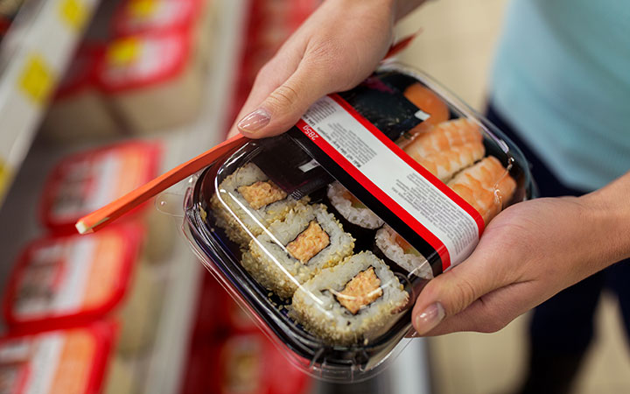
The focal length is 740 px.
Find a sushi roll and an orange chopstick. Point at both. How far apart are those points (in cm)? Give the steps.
Sushi roll: pixel (350, 300), depth: about 38.0 cm
Orange chopstick: pixel (155, 186), depth: about 38.6 cm
Offset across the image: about 11.8 cm
Depth offset = 38.6 - 38.0 = 0.6 cm
Straight-line distance = sqrt(offset across the image^2 + depth offset^2) = sqrt(11.8^2 + 0.6^2) = 11.8 cm
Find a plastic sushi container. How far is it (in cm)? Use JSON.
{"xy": [353, 218], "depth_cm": 39.8}
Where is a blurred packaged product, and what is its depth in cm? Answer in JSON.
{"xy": [105, 186], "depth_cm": 67.0}
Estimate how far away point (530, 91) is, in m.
0.60
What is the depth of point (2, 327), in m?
0.58
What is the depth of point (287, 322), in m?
0.38
